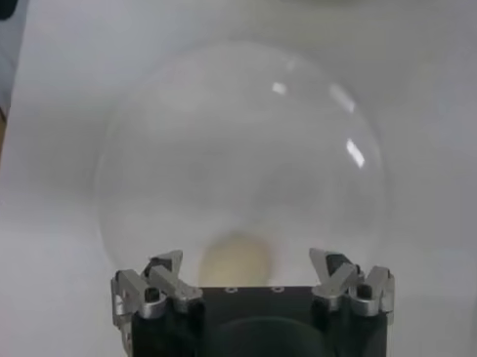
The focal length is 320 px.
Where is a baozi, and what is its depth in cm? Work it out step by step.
Location: (237, 259)
Endpoints: (201, 259), (272, 259)
Size in the image = 272 − 201 = 71 px
True size ≈ 7.9 cm
Distance from the camera = focal length × true size ÷ size in the image = 320 × 7.9 ÷ 71 = 35.6 cm
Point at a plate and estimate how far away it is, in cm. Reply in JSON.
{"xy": [239, 144], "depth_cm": 35.4}
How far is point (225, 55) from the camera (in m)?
0.34
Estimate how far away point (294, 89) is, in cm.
35.6
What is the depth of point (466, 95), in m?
0.42
